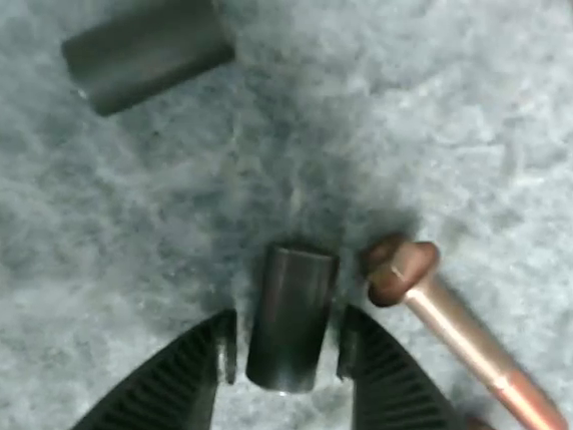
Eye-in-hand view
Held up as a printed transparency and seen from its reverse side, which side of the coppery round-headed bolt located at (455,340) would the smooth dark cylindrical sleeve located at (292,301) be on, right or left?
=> right
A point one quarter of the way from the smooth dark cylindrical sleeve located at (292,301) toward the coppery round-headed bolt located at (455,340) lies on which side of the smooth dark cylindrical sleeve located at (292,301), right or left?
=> right
